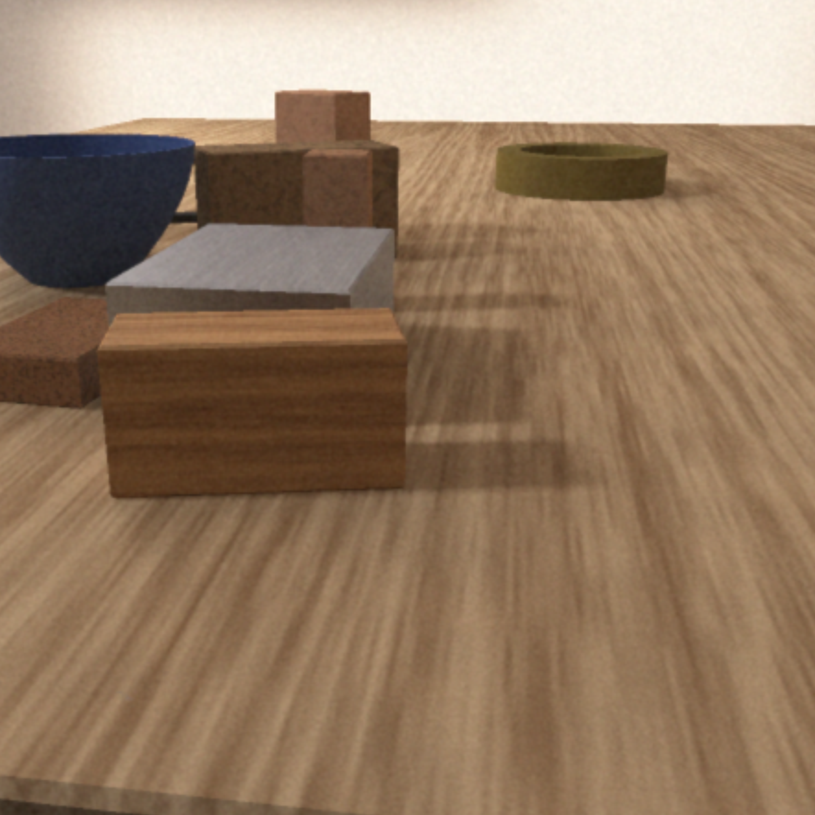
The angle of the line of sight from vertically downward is 70°.
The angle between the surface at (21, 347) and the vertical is 88°.
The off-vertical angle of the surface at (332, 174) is 0°.
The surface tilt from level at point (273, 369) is 90°.
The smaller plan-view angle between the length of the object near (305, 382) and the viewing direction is 82°.
